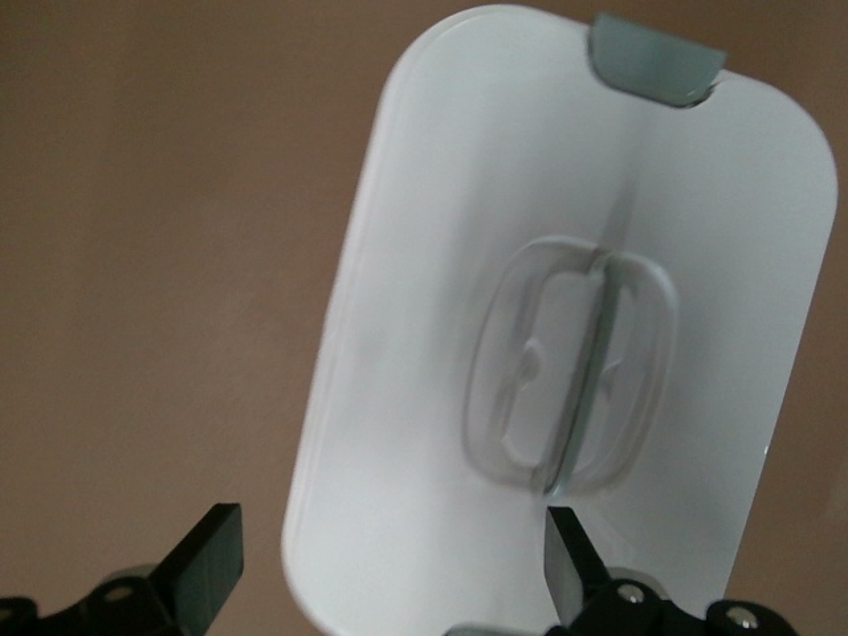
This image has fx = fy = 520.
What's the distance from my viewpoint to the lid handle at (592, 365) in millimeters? About 251 millimeters.
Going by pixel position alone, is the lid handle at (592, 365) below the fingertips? No.
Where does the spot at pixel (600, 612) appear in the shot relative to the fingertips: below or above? Below.
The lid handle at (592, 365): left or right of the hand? Right.
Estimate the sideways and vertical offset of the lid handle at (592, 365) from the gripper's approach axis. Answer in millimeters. 91 millimeters right and 34 millimeters up.
